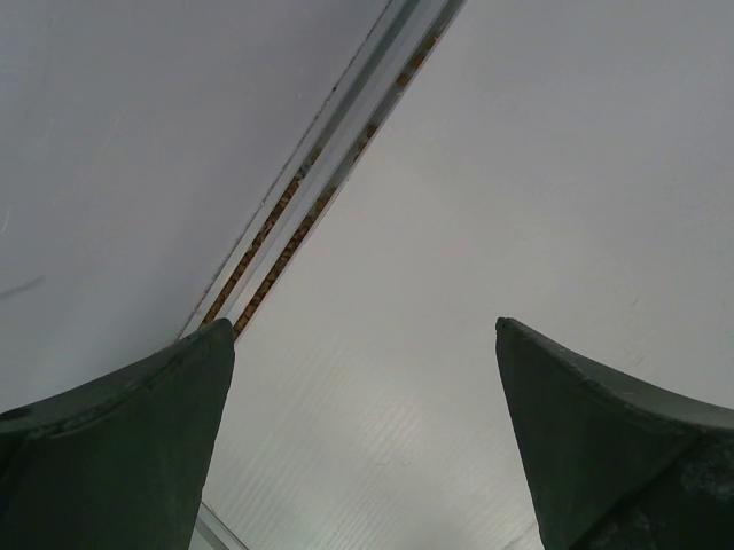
Straight-line distance, the surface at (536, 395) to the surface at (84, 524)? Measure in mm.
99 mm
what depth is the surface at (536, 395) at
Measure in mm.
114 mm
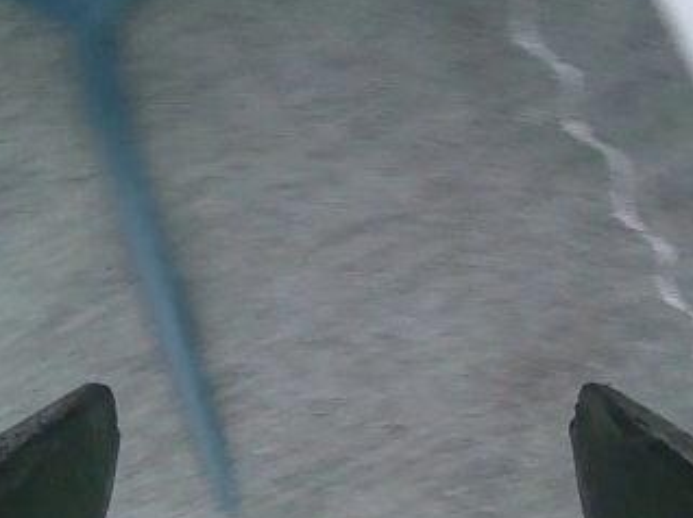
Straight-line distance, the surface at (44, 94) to the surface at (504, 321)? Measure in mm.
112 mm
what depth is the surface at (88, 192) at
Measure in mm.
190 mm
